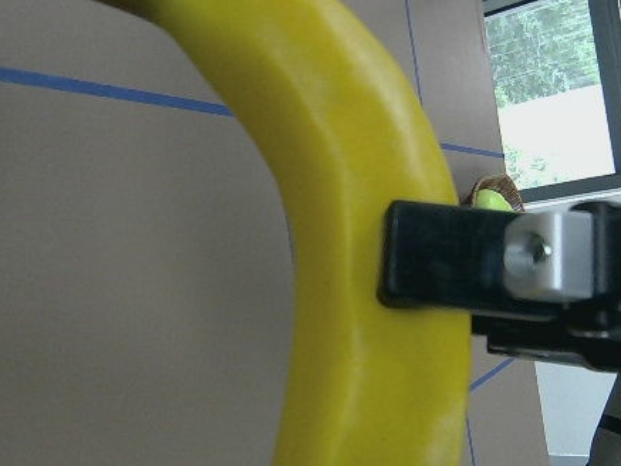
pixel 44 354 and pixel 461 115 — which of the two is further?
pixel 461 115

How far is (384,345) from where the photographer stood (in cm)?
13.7

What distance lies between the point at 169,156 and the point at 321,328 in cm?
45.4

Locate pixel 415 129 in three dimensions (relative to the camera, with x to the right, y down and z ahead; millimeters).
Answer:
(24, -24, 152)

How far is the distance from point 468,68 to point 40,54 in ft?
3.06

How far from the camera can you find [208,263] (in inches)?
23.19

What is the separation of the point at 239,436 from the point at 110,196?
0.797 feet

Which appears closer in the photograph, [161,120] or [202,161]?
[161,120]

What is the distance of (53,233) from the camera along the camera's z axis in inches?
18.30

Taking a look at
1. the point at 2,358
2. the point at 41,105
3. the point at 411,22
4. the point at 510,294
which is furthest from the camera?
the point at 411,22

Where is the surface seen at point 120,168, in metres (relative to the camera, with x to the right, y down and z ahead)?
(-0.149, -0.050, 0.522)

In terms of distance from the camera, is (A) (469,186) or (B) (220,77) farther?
(A) (469,186)

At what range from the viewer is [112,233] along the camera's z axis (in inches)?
19.99

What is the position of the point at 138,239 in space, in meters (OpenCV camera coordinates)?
(-0.136, 0.005, 0.527)

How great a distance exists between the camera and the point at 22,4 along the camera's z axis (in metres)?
0.47

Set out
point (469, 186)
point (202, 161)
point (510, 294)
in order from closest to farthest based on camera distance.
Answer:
point (510, 294)
point (202, 161)
point (469, 186)

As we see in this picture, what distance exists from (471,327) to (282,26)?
8.6 cm

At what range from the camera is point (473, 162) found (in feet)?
3.94

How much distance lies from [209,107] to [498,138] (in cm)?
86.6

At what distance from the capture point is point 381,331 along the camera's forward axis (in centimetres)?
13.7

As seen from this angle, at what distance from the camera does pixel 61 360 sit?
0.46 metres

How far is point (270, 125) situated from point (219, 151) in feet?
1.57

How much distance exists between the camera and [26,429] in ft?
1.41
